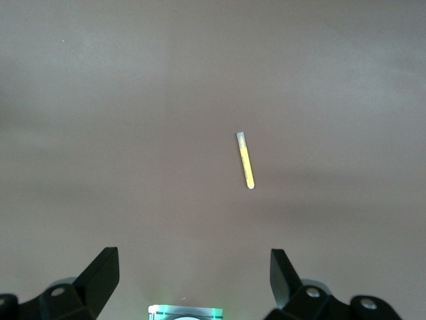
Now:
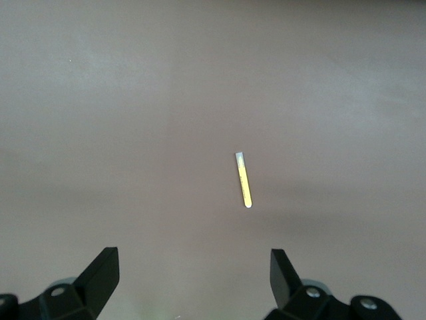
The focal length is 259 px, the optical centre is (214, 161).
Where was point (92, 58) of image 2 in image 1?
[86, 37]
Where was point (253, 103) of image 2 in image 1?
[253, 80]
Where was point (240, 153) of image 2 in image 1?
[241, 133]
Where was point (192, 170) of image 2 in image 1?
[192, 151]
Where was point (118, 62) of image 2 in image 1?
[113, 41]
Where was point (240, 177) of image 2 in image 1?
[242, 158]
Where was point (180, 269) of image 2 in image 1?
[183, 251]
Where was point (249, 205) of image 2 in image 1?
[251, 186]
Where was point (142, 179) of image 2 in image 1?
[141, 162]
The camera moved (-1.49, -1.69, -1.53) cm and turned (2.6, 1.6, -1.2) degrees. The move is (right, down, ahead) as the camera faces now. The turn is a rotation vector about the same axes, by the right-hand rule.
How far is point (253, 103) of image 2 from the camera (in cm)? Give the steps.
Same point in image 1: (253, 80)
Lens distortion: small
Without the rotation = (253, 80) rotated by (-2.6, -1.6, 1.2) degrees = (247, 94)
Parallax in y = 94 − 103 = -9 px, too small to triangulate
Depth ≈ 57.5 cm
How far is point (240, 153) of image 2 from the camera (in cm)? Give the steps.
Same point in image 1: (241, 133)
Lens distortion: small
Without the rotation = (241, 133) rotated by (-2.6, -1.6, 1.2) degrees = (234, 145)
Parallax in y = 145 − 153 = -8 px, too small to triangulate
Depth ≈ 59.2 cm
